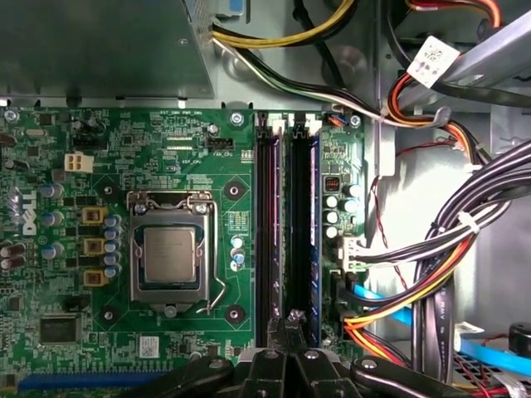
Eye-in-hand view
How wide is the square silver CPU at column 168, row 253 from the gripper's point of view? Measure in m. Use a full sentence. A gripper closing on the square silver CPU at column 168, row 253 needs an opening of about 0.030 m.
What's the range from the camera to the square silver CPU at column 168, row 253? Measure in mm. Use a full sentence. The square silver CPU at column 168, row 253 is at a depth of 193 mm.
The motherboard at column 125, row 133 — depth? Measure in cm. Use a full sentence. The motherboard at column 125, row 133 sits 19.7 cm from the camera.
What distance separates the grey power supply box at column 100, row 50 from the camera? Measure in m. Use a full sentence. Along the camera's viewing axis, the grey power supply box at column 100, row 50 is 0.139 m out.
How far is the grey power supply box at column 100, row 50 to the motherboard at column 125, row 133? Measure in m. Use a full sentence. Taking depth into account, the grey power supply box at column 100, row 50 and the motherboard at column 125, row 133 are 0.064 m apart.
